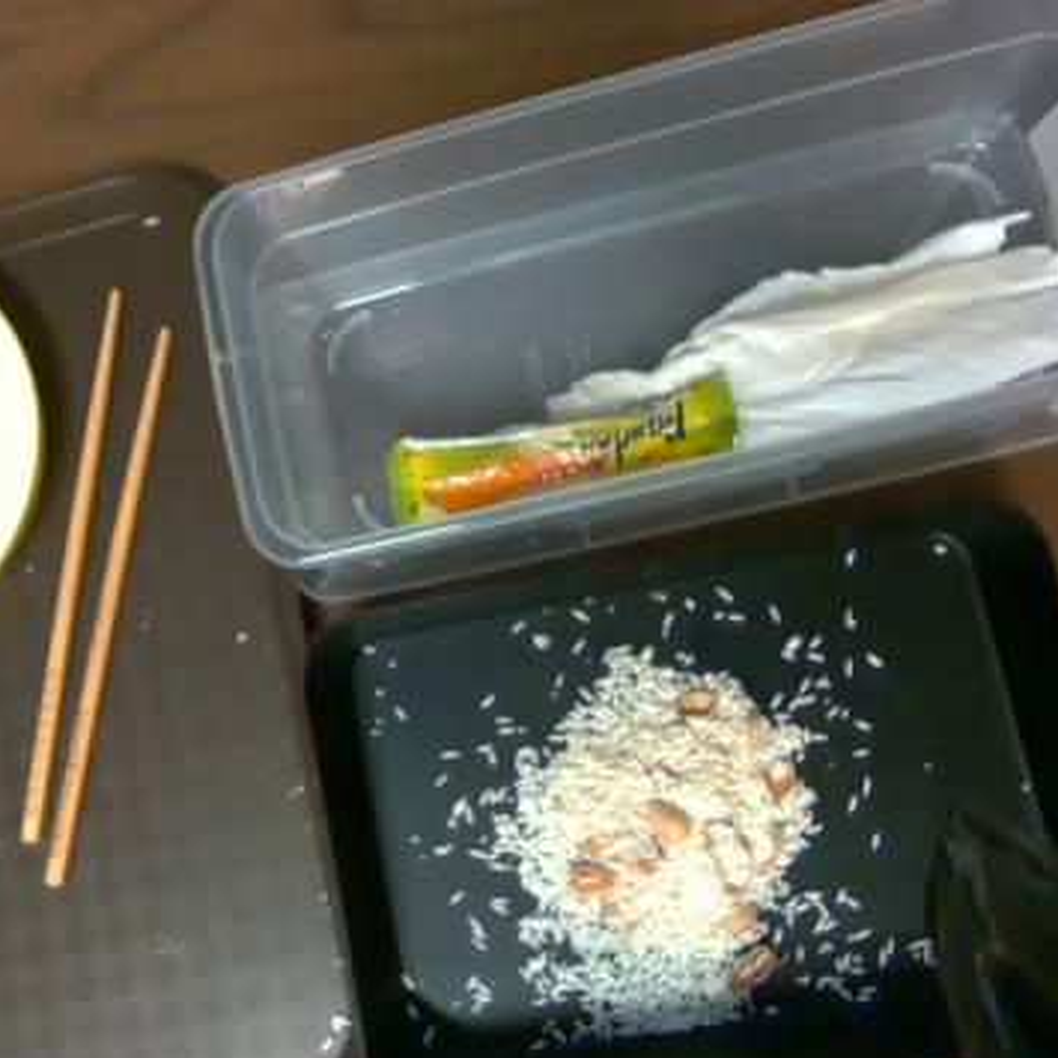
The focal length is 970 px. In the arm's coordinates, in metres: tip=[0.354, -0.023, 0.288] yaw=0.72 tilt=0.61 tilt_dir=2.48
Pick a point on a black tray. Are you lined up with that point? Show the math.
Black tray: pixel (973, 701)
Going straight down, the gripper lands at: (541, 743)
Offset right in the image ≈ 0.162 m
Offset up in the image ≈ 0.016 m
Image right, in the arm's axes = (cos(yaw), sin(yaw)) = (cos(0.72), sin(0.72)) = (0.752, 0.659)
Image up, in the arm's axes = (-sin(yaw), cos(yaw)) = (-0.659, 0.752)
Move = offset right × image right + offset up × image up = 0.162 × (0.752, 0.659) + 0.016 × (-0.659, 0.752) = (0.111, 0.119) m
New position = tip + move = (0.354, -0.023) + (0.111, 0.119) = (0.465, 0.096) m
Length of the move = √(0.111² + 0.119²) = 0.163 m
Lined up (within 0.02 m)? 0.163 ≥ 0.02, so no
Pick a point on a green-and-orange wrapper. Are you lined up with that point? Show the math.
Green-and-orange wrapper: pixel (451, 475)
Going straight down, the gripper lands at: (541, 743)
Offset right in the image ≈ -0.032 m
Offset up in the image ≈ 0.101 m
Image right, in the arm's axes = (cos(yaw), sin(yaw)) = (cos(0.72), sin(0.72)) = (0.752, 0.659)
Image up, in the arm's axes = (-sin(yaw), cos(yaw)) = (-0.659, 0.752)
Move = offset right × image right + offset up × image up = -0.032 × (0.752, 0.659) + 0.101 × (-0.659, 0.752) = (-0.091, 0.055) m
New position = tip + move = (0.354, -0.023) + (-0.091, 0.055) = (0.263, 0.032) m
Length of the move = √((-0.091)² + 0.055²) = 0.106 m
Lined up (within 0.02 m)? 0.106 ≥ 0.02, so no
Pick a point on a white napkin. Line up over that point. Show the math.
White napkin: pixel (847, 344)
Going straight down, the gripper lands at: (541, 743)
Offset right in the image ≈ 0.118 m
Offset up in the image ≈ 0.149 m
Image right, in the arm's axes = (cos(yaw), sin(yaw)) = (cos(0.72), sin(0.72)) = (0.752, 0.659)
Image up, in the arm's axes = (-sin(yaw), cos(yaw)) = (-0.659, 0.752)
Move = offset right × image right + offset up × image up = 0.118 × (0.752, 0.659) + 0.149 × (-0.659, 0.752) = (-0.009, 0.190) m
New position = tip + move = (0.354, -0.023) + (-0.009, 0.190) = (0.345, 0.167) m
Length of the move = √((-0.009)² + 0.190²) = 0.190 m
Lined up already (within 0.02 m)? 0.190 ≥ 0.02, so no
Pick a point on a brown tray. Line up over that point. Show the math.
Brown tray: pixel (159, 967)
Going straight down, the gripper lands at: (541, 743)
Offset right in the image ≈ -0.155 m
Offset up in the image ≈ -0.090 m
Image right, in the arm's axes = (cos(yaw), sin(yaw)) = (cos(0.72), sin(0.72)) = (0.752, 0.659)
Image up, in the arm's axes = (-sin(yaw), cos(yaw)) = (-0.659, 0.752)
Move = offset right × image right + offset up × image up = -0.155 × (0.752, 0.659) + (-0.090) × (-0.659, 0.752) = (-0.057, -0.170) m
New position = tip + move = (0.354, -0.023) + (-0.057, -0.170) = (0.297, -0.193) m
Length of the move = √((-0.057)² + (-0.170)²) = 0.179 m
Lined up already (within 0.02 m)? 0.179 ≥ 0.02, so no
